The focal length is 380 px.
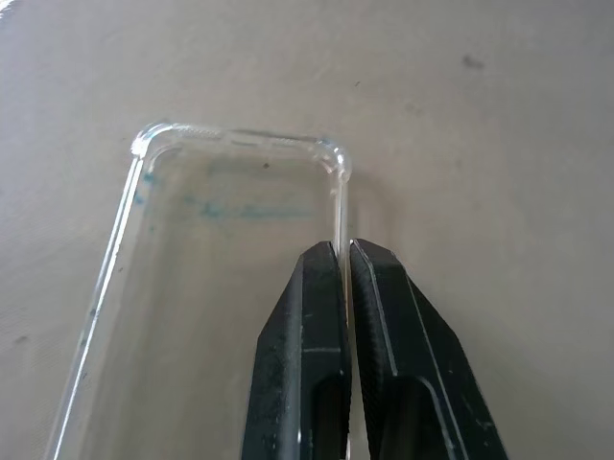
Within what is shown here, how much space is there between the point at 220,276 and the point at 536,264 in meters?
0.093

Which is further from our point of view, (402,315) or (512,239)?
(512,239)

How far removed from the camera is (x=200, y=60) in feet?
0.441

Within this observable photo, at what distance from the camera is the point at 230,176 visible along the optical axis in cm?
11.5

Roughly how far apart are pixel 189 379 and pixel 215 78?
0.099m

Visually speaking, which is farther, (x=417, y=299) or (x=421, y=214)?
(x=421, y=214)

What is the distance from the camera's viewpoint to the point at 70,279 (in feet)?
0.314

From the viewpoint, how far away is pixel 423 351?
0.061 meters

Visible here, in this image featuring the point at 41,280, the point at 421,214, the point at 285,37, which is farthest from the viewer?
the point at 285,37

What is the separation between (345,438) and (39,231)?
0.305 feet

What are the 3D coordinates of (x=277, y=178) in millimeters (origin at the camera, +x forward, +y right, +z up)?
(117, -9, 16)

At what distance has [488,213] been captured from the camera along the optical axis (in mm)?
120

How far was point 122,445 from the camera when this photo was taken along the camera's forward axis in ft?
0.269

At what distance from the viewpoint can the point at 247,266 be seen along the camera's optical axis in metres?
0.104

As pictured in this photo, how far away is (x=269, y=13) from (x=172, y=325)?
0.126 m

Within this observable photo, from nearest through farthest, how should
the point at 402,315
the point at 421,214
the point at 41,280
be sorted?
the point at 402,315, the point at 41,280, the point at 421,214

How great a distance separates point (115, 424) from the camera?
3.29 inches

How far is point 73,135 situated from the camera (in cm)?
11.4

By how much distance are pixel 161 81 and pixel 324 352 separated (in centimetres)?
11.1

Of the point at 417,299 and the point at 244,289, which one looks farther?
the point at 244,289

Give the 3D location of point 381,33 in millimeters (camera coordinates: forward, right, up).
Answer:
(154, 30, 82)

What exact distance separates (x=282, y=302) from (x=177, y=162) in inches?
2.47

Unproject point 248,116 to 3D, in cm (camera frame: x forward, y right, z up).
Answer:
(12.5, -1.9, 3.8)
